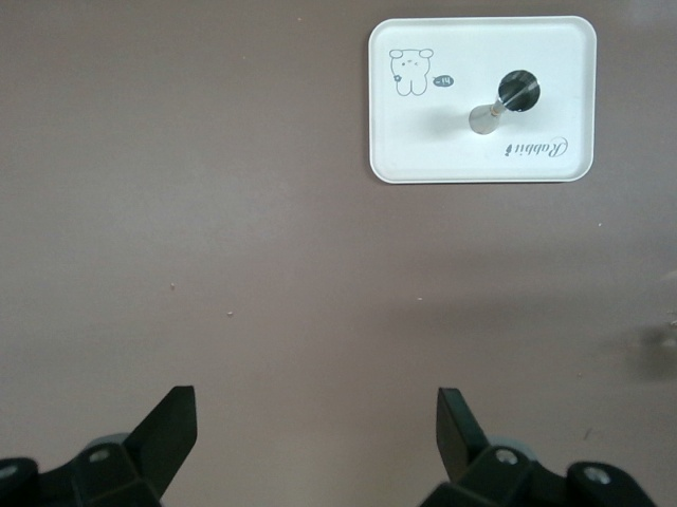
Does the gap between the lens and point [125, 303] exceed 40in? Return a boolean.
False

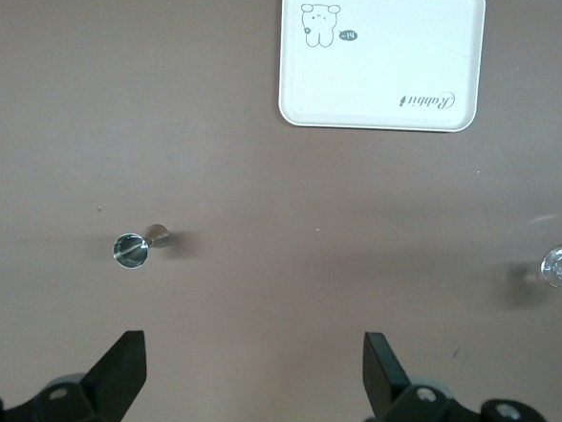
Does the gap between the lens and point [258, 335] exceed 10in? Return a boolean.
True

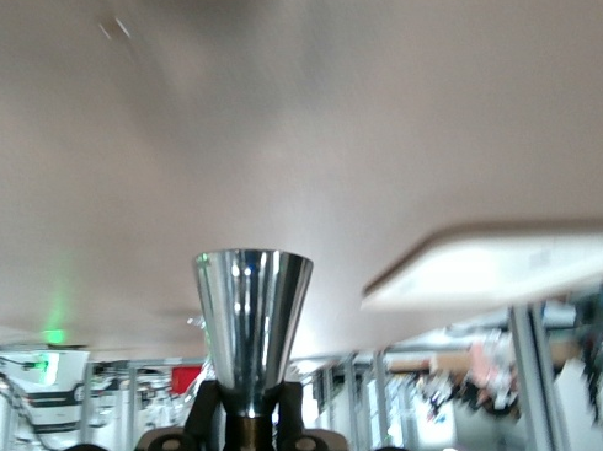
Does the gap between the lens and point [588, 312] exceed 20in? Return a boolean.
True

